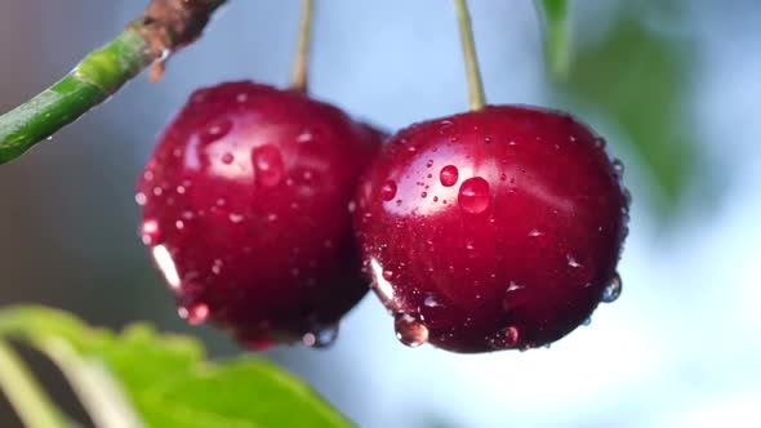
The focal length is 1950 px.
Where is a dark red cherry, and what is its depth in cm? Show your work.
Position in the image: (492, 227)
Edge pixels: (363, 255), (626, 201)
Size in pixels = sqrt((626 - 363)^2 + (255 - 201)^2) = 268 px
Real size: about 2.4 cm
Depth = focal length * real size / size in pixels = 1950 * 2.4 / 268 = 17.5 cm
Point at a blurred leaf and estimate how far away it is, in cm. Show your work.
Position in the image: (641, 101)
Edge pixels: (610, 31), (680, 201)
Size in pixels = sqrt((680 - 610)^2 + (201 - 31)^2) = 184 px
Real size: about 3.0 cm
Depth = focal length * real size / size in pixels = 1950 * 3.0 / 184 = 31.8 cm
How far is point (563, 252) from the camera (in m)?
0.173
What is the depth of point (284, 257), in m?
0.182
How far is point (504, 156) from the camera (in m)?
0.173
